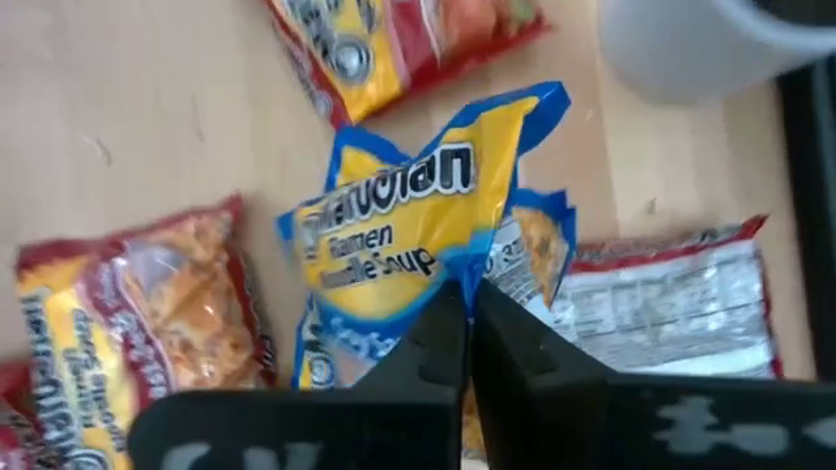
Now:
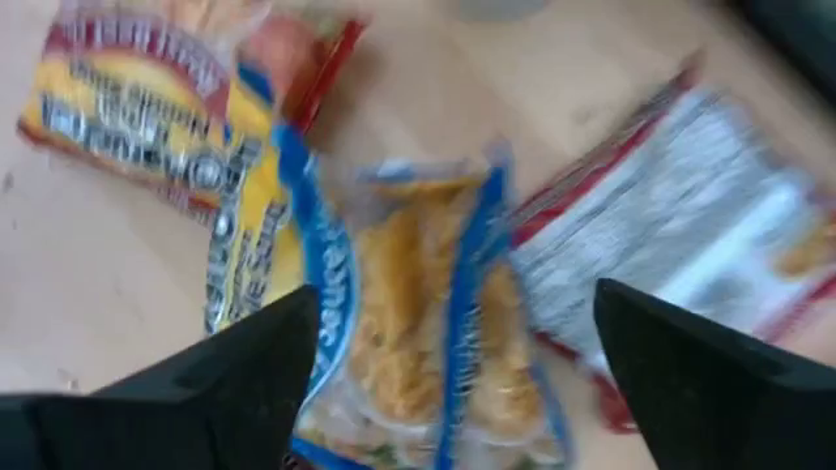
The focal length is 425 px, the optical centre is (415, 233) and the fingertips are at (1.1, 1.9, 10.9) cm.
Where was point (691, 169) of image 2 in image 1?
[712, 297]
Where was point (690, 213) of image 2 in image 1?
[690, 327]
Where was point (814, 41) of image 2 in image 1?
out of view
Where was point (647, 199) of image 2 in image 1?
[667, 298]
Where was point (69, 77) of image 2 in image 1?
out of view
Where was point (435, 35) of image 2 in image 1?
[588, 78]
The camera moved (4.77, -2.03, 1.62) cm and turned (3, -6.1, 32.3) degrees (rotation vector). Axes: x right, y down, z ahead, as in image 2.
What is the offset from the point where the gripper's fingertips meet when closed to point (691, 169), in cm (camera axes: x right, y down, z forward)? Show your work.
Match in image 1: (712, 297)
Lens distortion: small
Corrected for the turn = (712, 297) rotated by (-3, 6.1, -32.3) degrees = (776, 128)
Shift in x = 776 - 691 = 85 px
Pixels from centre = 776 - 415 = 361 px
Depth = (focal length × move right - pixels from centre × move ahead) / shift = (425 × 4.77 - 361 × 1.62) / 85 = (2027.25 - 584.82) / 85 = 1442.43 / 85 = 17.0 cm
Right of the camera = (x - centre x) × depth / focal length = (691 - 415) × 17.0 / 425 = 11.0 cm
Down from the camera = (y - centre y) × depth / focal length = (169 - 233) × 17.0 / 425 = -2.6 cm
Offset = (right, down, depth) - fingertips = (11.0, -2.6, 17.0) - (1.1, 1.9, 10.9) = (9.9, -4.5, 6.1) cm
Is that point where the fingertips would close? no
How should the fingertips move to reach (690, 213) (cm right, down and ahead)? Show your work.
Match in image 1: (690, 327)
Lens distortion: small
Corrected for the turn = (690, 327) rotated by (-3, 6.1, -32.3) degrees = (773, 168)
Shift in x = 773 - 690 = 83 px
Pixels from centre = 773 - 415 = 358 px
Depth = (focal length × move right - pixels from centre × move ahead) / shift = (425 × 4.77 - 358 × 1.62) / 83 = (2027.25 - 579.96) / 83 = 1447.29 / 83 = 17.4 cm
Right of the camera ≈ 11.4 cm
Down from the camera ≈ -0.8 cm
Offset = (right, down, depth) - fingertips = (11.4, -0.8, 17.4) - (1.1, 1.9, 10.9) = (10.3, -2.7, 6.5) cm
Is that point where the fingertips would close? no
